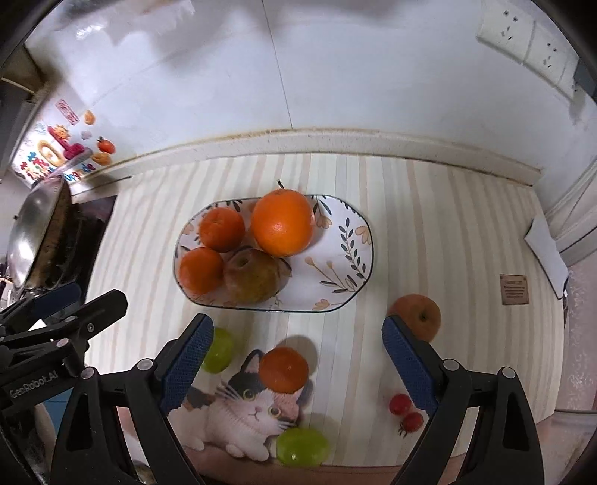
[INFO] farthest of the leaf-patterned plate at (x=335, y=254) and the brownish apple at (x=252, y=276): The leaf-patterned plate.
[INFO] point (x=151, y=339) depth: 11.5 inches.
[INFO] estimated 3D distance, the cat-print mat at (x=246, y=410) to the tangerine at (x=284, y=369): 4.1 inches.
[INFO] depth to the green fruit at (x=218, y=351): 9.3 inches.
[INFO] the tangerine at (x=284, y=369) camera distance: 8.4 inches.
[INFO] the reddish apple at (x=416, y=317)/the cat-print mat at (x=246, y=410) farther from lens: The cat-print mat.
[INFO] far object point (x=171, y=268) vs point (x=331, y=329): Point (x=171, y=268).
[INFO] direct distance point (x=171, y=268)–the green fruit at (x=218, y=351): 6.8 inches.
